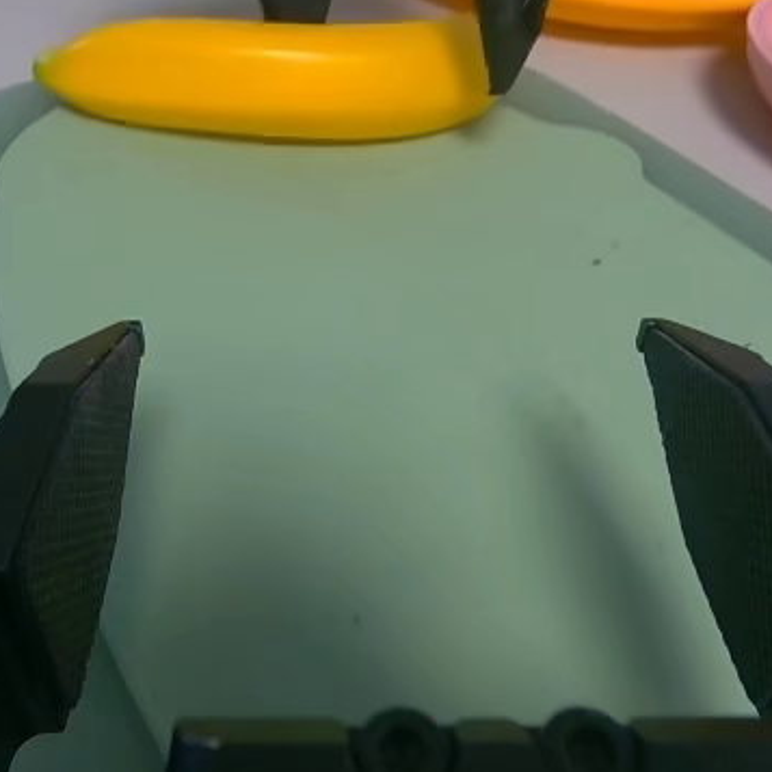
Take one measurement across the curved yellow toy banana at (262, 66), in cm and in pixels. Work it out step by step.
Real span ~ 3.4 cm
Edges: (262, 23), (264, 137)
Span in pixels = sqrt((264 - 262)**2 + (137 - 23)**2) = 114 px
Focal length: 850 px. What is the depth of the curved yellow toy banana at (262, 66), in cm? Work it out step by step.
Depth = focal length * real span / span in pixels = 850 * 3.4 / 114 = 25.4 cm
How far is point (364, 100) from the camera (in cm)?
25.4
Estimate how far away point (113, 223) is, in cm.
22.6
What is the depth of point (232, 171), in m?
0.249
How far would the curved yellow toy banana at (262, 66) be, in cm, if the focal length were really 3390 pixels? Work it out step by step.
Depth = focal length * real span / span in pixels = 3390 * 3.4 / 114 = 101.1 cm
